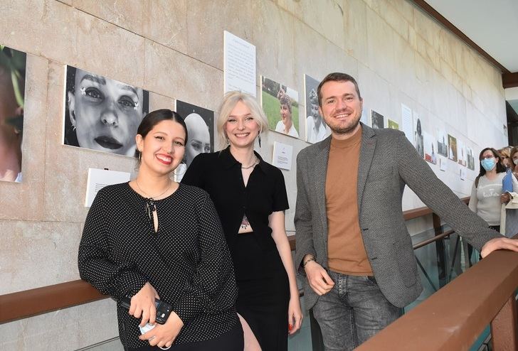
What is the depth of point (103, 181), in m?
2.225
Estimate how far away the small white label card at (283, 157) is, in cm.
377.5
